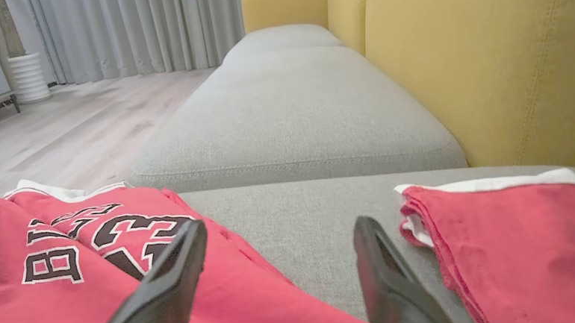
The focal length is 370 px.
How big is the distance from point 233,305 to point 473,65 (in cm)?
56.9

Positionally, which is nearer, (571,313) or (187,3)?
(571,313)

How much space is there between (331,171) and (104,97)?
2767 millimetres

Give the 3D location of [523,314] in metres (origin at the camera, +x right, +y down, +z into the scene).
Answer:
(0.114, 0.074, 0.173)

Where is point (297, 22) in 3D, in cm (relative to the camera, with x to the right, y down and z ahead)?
(6.6, -95.9, 265.9)

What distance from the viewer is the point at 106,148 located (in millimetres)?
1738

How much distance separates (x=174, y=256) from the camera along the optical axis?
9.0 cm

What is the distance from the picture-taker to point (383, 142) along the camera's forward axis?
1.885ft

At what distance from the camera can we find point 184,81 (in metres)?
3.08

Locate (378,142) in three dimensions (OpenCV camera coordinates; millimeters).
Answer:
(139, -29, 574)

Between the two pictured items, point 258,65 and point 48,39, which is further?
point 48,39

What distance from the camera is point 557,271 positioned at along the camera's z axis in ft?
0.63

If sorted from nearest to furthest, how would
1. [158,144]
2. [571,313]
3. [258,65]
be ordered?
[571,313], [158,144], [258,65]

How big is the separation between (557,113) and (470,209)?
35.5 centimetres

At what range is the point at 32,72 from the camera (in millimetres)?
2876

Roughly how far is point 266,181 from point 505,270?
39.5 cm

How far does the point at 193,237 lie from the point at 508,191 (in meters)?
0.24

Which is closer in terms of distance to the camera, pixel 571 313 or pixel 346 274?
pixel 571 313

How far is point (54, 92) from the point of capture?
3.25 metres

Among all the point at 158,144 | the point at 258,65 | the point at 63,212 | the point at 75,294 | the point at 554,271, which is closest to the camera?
the point at 554,271

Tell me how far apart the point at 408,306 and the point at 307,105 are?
0.64 metres

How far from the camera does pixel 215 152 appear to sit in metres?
0.59

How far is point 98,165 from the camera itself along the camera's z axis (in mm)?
1543
